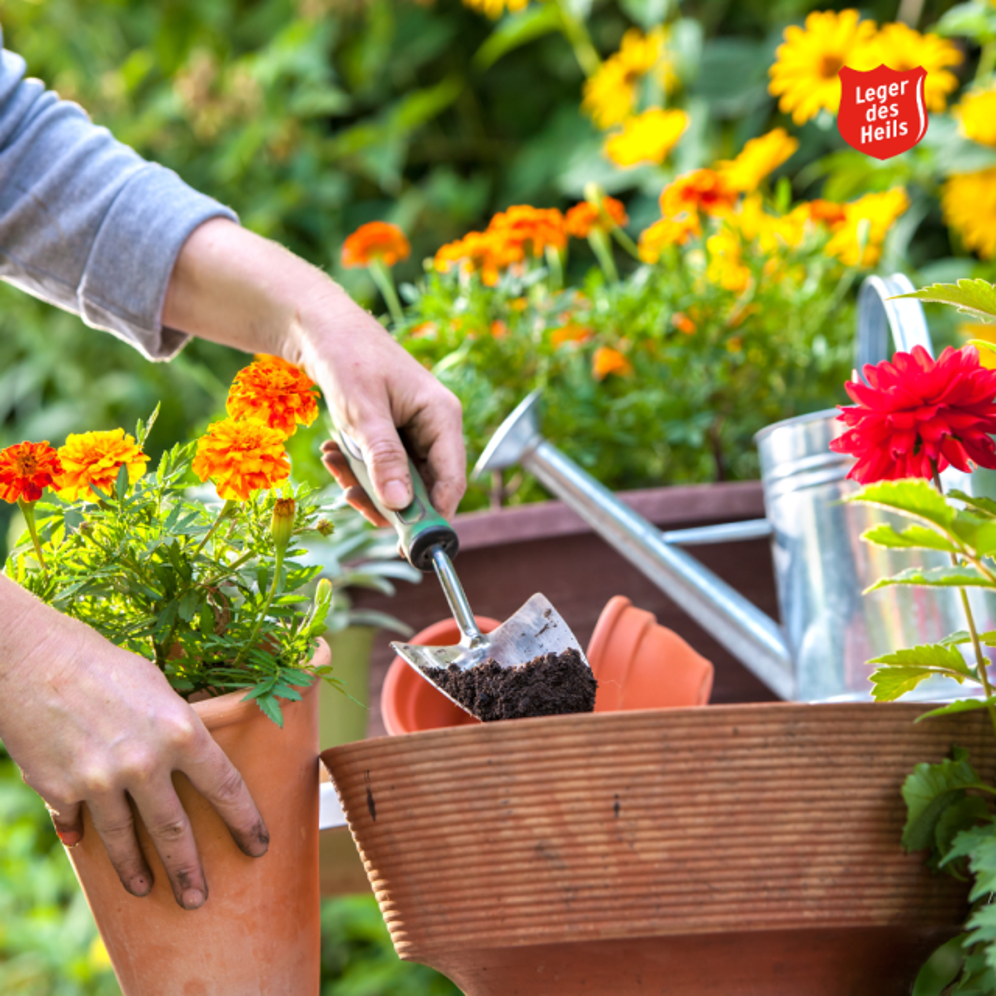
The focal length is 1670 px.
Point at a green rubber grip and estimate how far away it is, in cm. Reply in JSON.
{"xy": [408, 519], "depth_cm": 116.1}
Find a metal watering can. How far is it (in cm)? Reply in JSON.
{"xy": [792, 531], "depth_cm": 133.4}
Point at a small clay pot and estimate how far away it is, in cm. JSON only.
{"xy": [240, 884], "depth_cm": 100.3}
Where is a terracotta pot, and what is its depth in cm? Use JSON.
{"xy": [659, 848], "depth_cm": 88.6}
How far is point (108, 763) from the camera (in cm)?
93.6
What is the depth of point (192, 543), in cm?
107.7
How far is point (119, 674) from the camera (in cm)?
95.0
